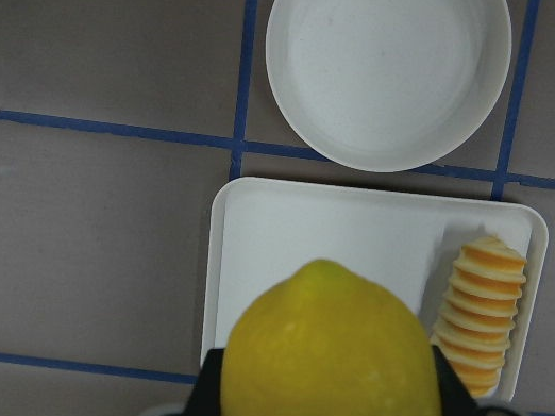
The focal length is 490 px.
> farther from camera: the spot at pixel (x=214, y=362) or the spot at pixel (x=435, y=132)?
The spot at pixel (x=435, y=132), I'd say.
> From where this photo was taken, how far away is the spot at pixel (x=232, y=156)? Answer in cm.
It's 44.2 cm away.
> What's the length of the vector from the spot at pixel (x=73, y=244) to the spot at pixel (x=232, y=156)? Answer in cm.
approx 17.2 cm
